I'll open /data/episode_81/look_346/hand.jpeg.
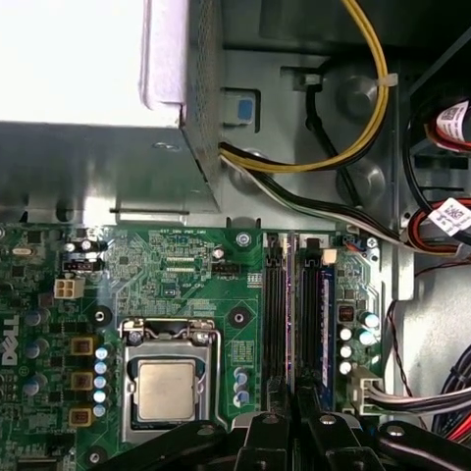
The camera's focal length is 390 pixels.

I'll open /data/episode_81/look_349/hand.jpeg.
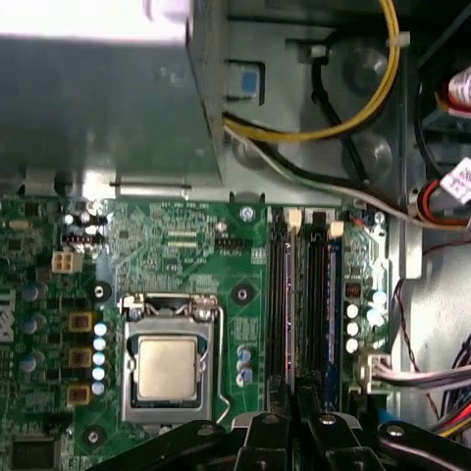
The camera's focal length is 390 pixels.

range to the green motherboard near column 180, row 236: 21cm
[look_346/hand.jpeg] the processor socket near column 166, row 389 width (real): 3cm
